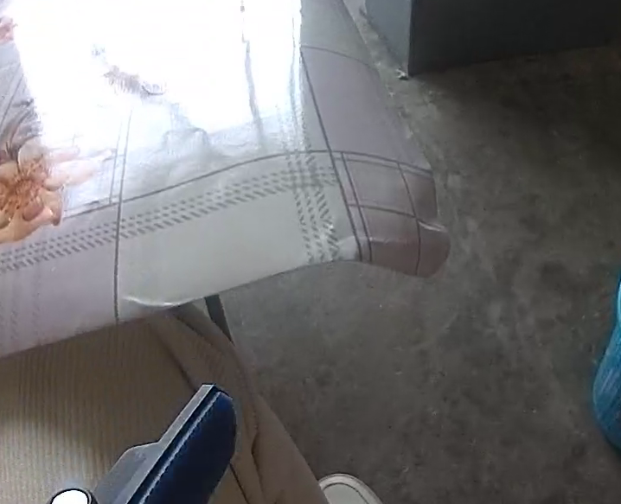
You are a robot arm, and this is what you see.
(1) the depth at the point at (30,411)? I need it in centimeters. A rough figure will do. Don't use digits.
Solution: nineteen centimetres
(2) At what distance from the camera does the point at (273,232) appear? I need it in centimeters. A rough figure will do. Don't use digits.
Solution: twenty-one centimetres
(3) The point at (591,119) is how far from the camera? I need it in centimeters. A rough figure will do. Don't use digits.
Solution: ninety-three centimetres
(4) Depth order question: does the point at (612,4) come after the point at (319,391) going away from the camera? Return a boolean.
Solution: true
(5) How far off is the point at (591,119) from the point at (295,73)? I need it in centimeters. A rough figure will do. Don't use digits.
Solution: eighty-seven centimetres
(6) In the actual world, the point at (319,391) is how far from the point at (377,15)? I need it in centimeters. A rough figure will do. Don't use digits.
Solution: eighty-five centimetres
